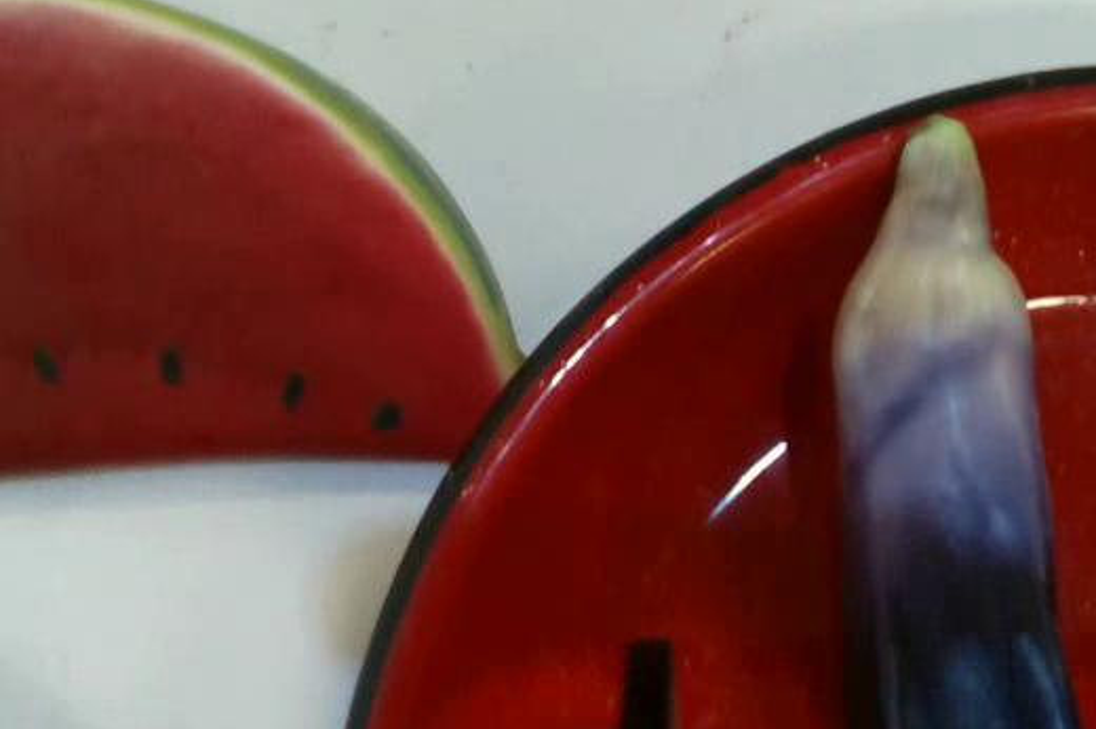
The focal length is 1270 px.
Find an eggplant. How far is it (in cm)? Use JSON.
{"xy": [941, 443], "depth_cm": 18.6}
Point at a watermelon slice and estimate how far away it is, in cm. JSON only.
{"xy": [190, 274], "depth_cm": 19.9}
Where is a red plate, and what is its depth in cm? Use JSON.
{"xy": [570, 593], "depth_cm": 21.1}
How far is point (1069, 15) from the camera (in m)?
0.234
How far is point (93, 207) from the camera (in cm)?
19.3
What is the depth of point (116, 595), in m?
0.222
